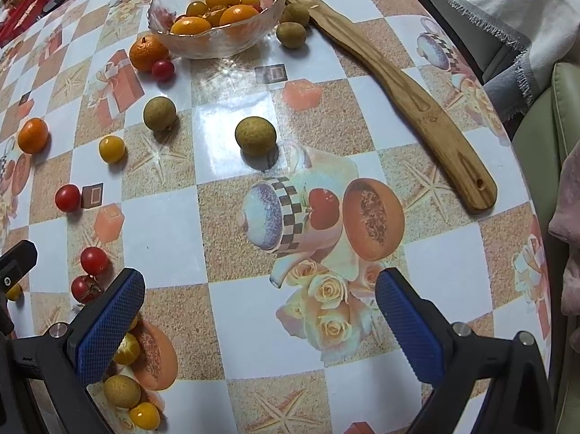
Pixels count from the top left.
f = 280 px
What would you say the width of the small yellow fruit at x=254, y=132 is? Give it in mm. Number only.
24
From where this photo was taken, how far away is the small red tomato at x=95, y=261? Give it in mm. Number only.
166
